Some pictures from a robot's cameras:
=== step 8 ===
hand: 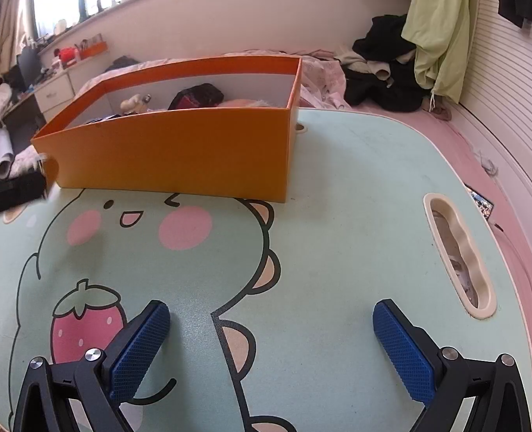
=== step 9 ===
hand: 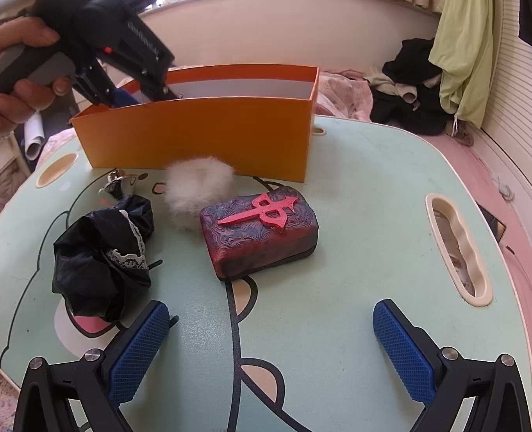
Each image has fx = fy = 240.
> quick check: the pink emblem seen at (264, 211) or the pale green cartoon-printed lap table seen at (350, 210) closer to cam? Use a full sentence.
Comparing how far the pink emblem seen at (264, 211) and the pale green cartoon-printed lap table seen at (350, 210) are from the camera, the nearer is the pink emblem.
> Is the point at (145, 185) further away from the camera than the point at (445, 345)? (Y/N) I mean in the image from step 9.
Y
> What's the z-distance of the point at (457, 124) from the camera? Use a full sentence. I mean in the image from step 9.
The photo places the point at (457, 124) at a depth of 77.3 cm.
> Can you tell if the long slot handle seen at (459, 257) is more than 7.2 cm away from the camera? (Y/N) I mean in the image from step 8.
Y
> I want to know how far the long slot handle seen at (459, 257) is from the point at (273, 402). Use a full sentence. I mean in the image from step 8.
Going straight from the long slot handle seen at (459, 257) to the point at (273, 402) covers 17.0 cm.
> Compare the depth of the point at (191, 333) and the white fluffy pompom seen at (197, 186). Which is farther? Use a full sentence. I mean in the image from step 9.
Between the white fluffy pompom seen at (197, 186) and the point at (191, 333), the one that lies farther from the camera is the white fluffy pompom seen at (197, 186).
